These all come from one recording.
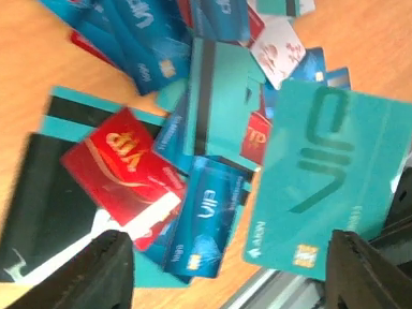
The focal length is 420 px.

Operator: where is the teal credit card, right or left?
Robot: right
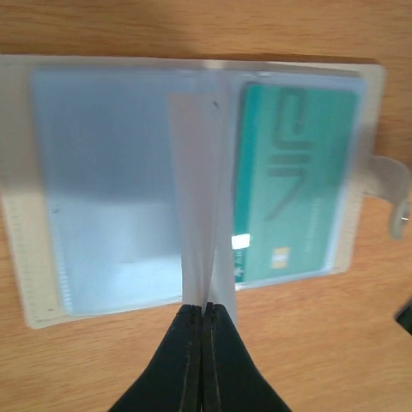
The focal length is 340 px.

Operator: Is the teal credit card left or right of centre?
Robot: right
